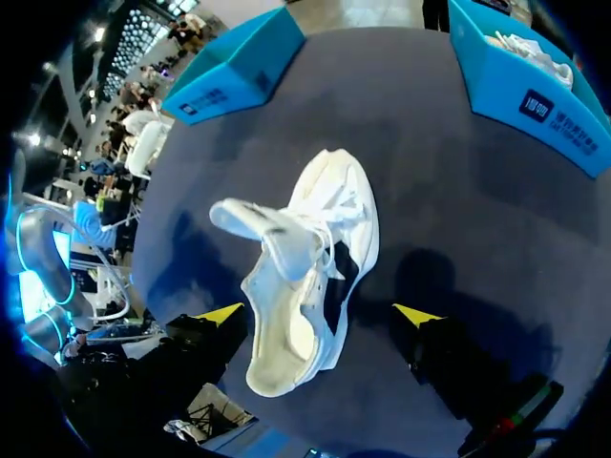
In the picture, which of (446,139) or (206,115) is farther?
(206,115)

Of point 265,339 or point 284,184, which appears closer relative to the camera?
point 265,339

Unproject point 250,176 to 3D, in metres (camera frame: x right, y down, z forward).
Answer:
(-0.124, -0.107, 0.342)

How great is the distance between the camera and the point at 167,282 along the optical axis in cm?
41.8

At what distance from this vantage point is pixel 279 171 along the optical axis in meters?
0.318

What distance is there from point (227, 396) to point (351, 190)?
47.1 centimetres

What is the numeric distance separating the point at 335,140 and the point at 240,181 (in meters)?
0.191

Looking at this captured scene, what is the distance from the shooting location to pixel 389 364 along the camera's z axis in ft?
0.693

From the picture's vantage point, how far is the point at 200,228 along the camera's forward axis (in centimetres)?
37.9

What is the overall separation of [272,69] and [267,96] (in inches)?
3.01

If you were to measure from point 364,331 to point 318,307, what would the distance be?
0.116m

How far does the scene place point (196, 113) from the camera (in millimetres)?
420

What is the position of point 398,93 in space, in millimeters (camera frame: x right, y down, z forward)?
(135, -240, 258)

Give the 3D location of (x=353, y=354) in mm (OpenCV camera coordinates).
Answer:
(47, 160, 231)

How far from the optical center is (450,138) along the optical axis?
0.221m

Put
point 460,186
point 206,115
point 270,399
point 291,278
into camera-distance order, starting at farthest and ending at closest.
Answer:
point 206,115, point 270,399, point 460,186, point 291,278

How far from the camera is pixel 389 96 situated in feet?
0.866

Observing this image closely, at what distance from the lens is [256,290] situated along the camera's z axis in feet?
0.572

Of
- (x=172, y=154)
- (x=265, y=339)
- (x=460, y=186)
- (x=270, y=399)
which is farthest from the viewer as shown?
(x=172, y=154)

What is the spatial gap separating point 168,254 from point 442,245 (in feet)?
1.967

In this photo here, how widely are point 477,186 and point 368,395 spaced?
324 millimetres

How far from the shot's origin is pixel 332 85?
1.010 ft

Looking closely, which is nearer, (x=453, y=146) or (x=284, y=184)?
(x=453, y=146)
